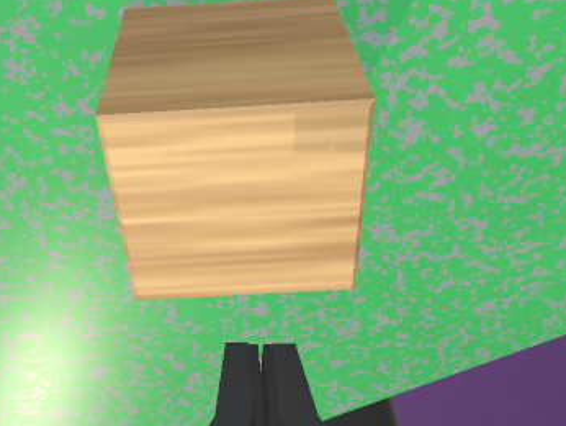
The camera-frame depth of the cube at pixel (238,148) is 0.111 m.
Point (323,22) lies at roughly 0.132 m from the camera.
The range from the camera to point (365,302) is 0.222 m.
